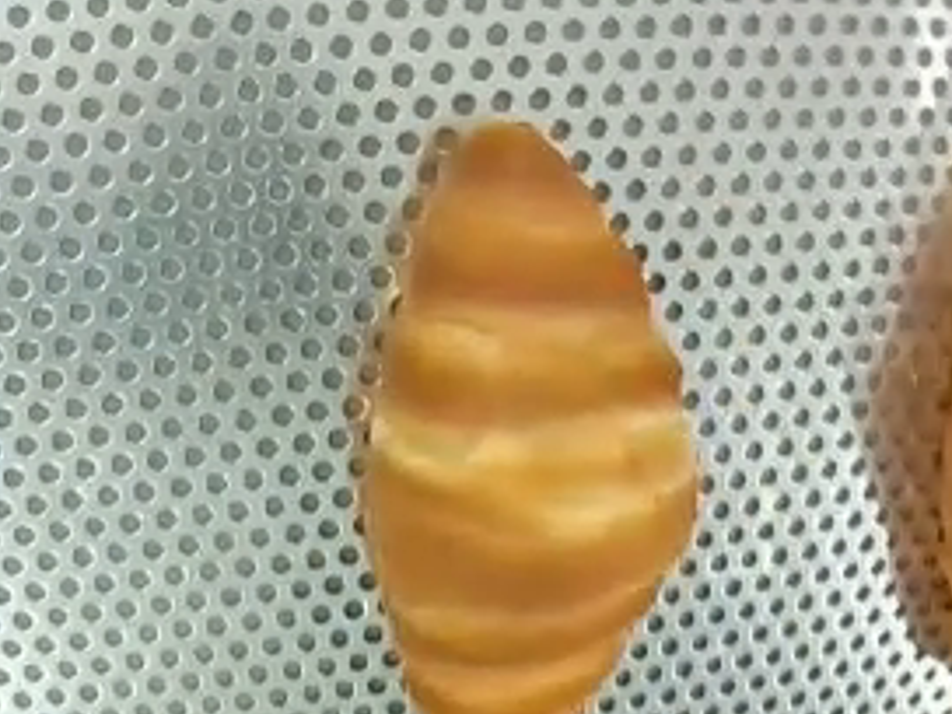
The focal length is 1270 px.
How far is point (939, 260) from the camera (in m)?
0.273
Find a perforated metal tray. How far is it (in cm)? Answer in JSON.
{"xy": [68, 141], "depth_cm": 25.2}
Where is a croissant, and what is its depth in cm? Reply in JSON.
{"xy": [526, 481], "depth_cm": 23.5}
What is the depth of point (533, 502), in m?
0.236
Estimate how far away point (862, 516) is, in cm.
29.4
